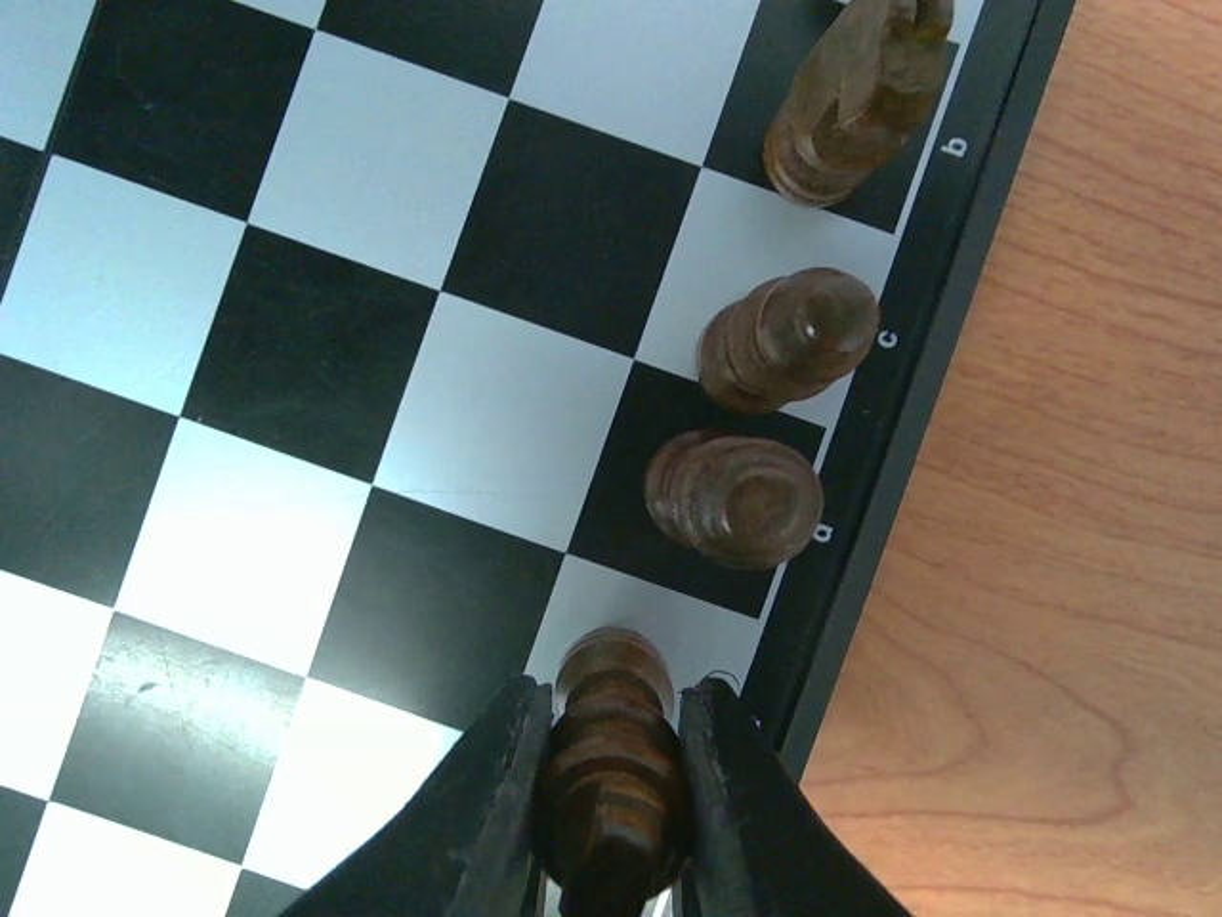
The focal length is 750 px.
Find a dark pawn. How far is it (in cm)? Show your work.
Position in the image: (736, 497)
Edges: (724, 564), (741, 437)
Apparent size = √((741 - 724)² + (564 - 437)²) = 128 px
True size ≈ 1.2 cm
Distance from the camera = focal length × true size / apparent size = 750 × 1.2 / 128 = 7.0 cm
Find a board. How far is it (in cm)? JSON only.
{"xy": [367, 276], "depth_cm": 11.5}
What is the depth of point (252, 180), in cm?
11.4
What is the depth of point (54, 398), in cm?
11.4
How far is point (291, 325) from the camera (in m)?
0.12
